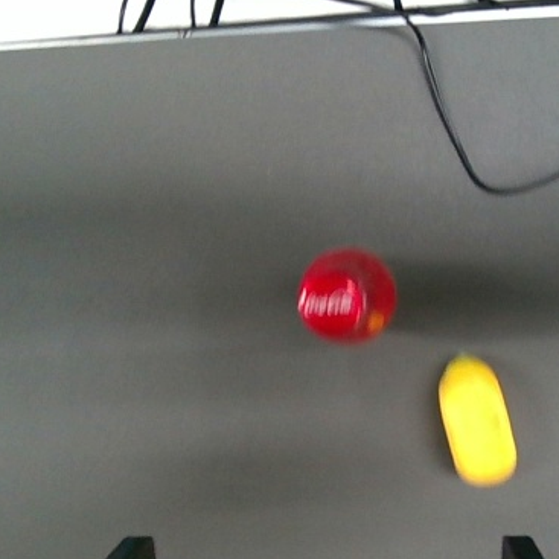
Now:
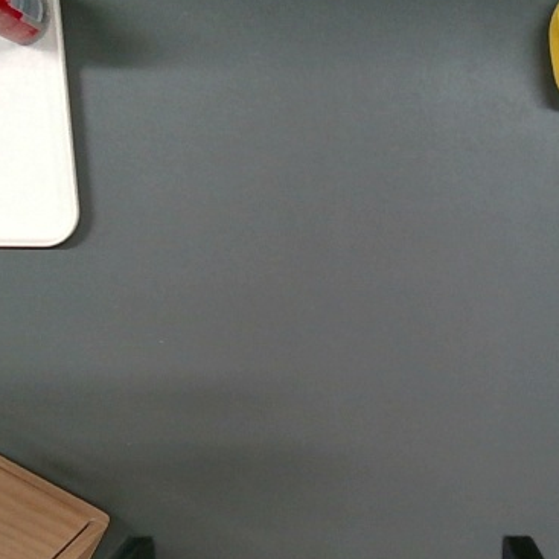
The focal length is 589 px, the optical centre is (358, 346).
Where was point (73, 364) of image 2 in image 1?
out of view
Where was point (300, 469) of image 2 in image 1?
out of view
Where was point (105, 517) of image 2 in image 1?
out of view
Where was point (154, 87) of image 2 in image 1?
[2, 472]
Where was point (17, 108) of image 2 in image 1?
out of view
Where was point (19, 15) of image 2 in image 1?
out of view
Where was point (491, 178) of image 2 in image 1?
[393, 555]
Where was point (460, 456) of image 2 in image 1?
out of view
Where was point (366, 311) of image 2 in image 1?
out of view
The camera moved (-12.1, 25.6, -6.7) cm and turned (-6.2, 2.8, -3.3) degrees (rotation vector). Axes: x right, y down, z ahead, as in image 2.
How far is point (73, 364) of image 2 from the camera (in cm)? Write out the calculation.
Match in image 1: out of view, so can't triangulate
Depth ≈ 56.1 cm
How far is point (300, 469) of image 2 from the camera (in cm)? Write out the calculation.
Match in image 1: out of view, so can't triangulate
Depth ≈ 58.3 cm
